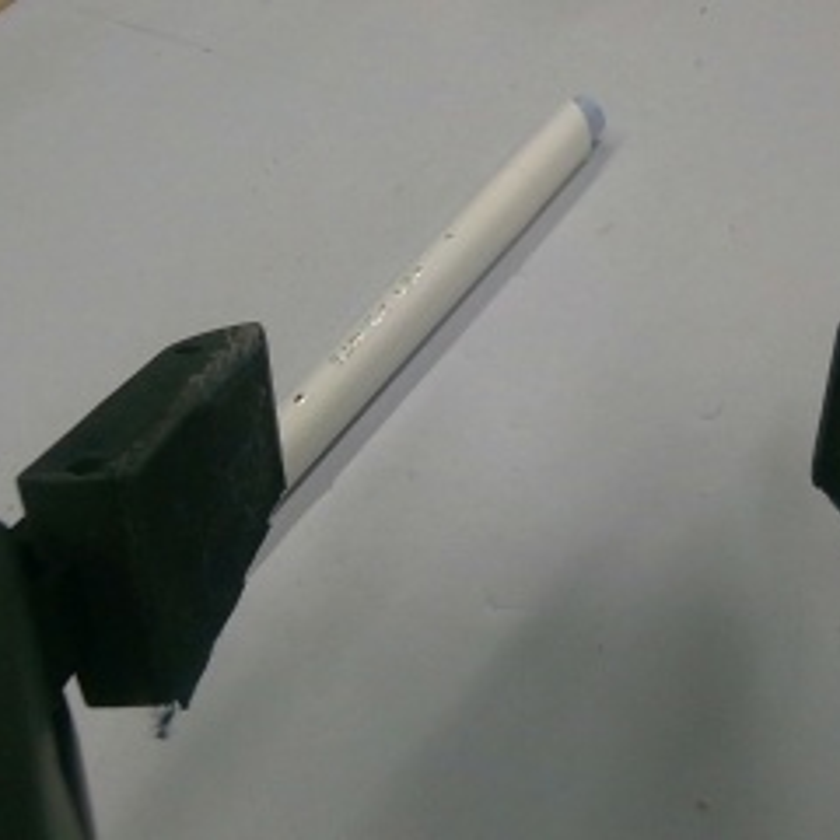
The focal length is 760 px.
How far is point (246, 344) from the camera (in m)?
0.10
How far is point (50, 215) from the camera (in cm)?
23.7
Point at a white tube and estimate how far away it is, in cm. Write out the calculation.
Location: (327, 400)
Edge pixels: (411, 267), (452, 304)
Size in pixels = √((452 - 411)² + (304 - 267)²) = 55 px
Real size ≈ 1.2 cm
Distance from the camera = focal length · real size / size in pixels = 760 · 1.2 / 55 = 16.6 cm
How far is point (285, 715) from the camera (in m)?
0.13
